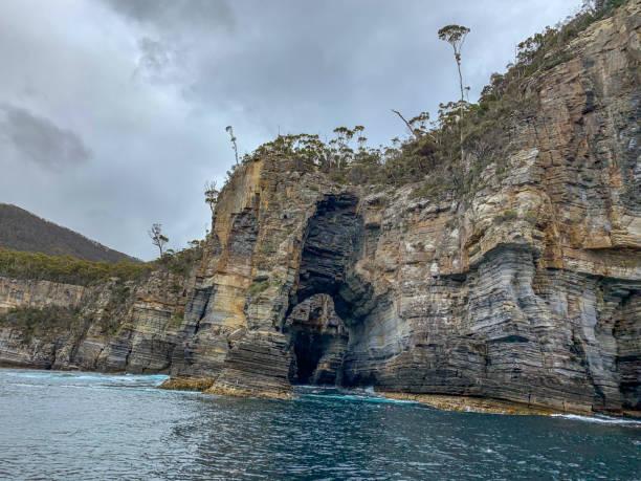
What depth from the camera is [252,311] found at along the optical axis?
43.8 m

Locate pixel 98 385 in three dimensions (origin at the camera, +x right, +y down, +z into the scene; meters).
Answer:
(-18.11, 11.82, 39.81)

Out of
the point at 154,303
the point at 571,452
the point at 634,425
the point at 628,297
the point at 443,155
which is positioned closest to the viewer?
the point at 571,452

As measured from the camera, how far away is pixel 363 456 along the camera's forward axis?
674 inches

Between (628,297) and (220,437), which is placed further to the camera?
(628,297)

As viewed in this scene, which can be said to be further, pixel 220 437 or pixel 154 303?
pixel 154 303

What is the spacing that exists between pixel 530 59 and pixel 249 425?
47.8 metres

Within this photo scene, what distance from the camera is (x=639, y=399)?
1232 inches

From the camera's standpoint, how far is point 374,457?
55.6 ft

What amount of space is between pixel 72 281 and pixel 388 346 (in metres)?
56.8

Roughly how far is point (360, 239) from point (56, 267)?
53.4m

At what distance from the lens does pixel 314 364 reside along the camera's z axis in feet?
214

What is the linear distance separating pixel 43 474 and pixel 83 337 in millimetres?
60189

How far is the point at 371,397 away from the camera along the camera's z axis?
41125mm

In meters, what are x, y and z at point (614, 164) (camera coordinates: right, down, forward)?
(20.66, -5.38, 34.25)

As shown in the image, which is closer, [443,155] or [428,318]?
[428,318]

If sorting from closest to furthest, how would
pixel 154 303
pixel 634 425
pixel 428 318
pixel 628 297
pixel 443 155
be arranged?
pixel 634 425, pixel 628 297, pixel 428 318, pixel 443 155, pixel 154 303

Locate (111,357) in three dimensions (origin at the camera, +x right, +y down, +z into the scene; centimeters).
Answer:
(-2585, 1451, 6025)

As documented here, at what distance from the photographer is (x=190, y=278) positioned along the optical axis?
6600cm

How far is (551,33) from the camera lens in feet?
164

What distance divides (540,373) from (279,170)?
32278 millimetres

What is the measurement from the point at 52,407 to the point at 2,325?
54298 mm

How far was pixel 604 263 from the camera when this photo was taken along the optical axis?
3300 cm
